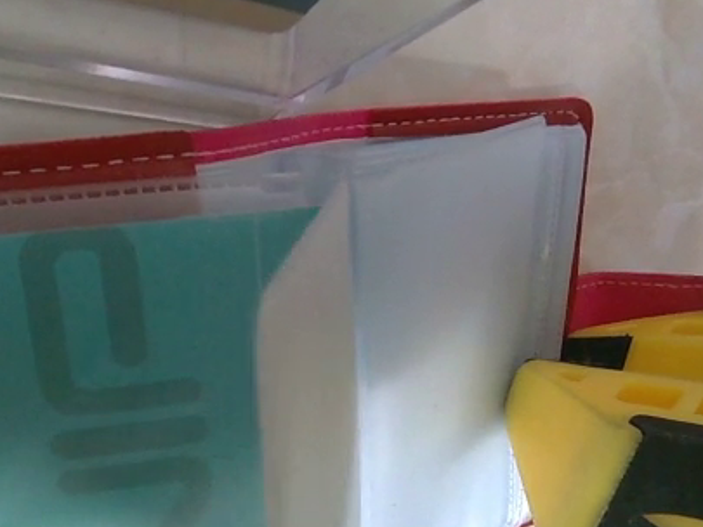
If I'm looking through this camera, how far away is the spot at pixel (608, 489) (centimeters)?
11.4
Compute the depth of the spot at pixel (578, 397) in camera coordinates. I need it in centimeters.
12.5
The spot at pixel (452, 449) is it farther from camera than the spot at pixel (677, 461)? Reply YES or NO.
YES.
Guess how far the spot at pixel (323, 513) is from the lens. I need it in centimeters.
11.2
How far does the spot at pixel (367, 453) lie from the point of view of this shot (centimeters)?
12.0
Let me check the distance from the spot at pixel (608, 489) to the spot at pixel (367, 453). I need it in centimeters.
4.0
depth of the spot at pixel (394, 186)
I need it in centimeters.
11.1
